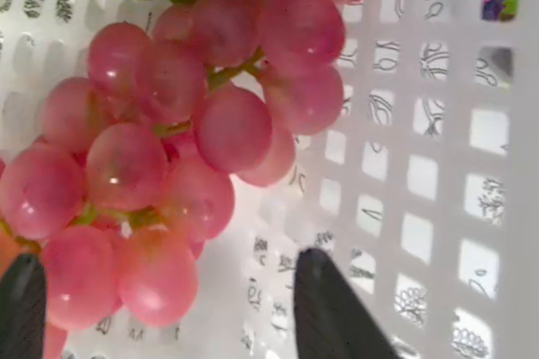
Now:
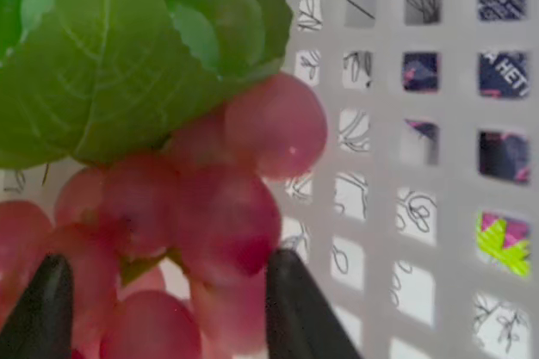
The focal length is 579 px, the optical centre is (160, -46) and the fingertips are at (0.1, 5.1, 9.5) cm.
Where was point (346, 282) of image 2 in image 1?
[380, 122]
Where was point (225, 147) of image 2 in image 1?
out of view
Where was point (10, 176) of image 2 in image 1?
[121, 10]
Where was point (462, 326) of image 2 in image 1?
[463, 132]
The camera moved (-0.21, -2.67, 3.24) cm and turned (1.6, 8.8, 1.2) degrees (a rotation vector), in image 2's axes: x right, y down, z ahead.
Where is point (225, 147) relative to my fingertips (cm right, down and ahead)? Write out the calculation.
In image 1: out of view, so can't triangulate
Depth by eye ≈ 10.2 cm
Right of the camera ≈ 1.2 cm
Down from the camera ≈ 3.2 cm
From the fingertips = (right, down, depth) − fingertips = (1.2, 3.2, 10.2) − (0.1, 5.1, 9.5) = (1.1, -1.9, 0.7) cm
Between the fingers? maybe
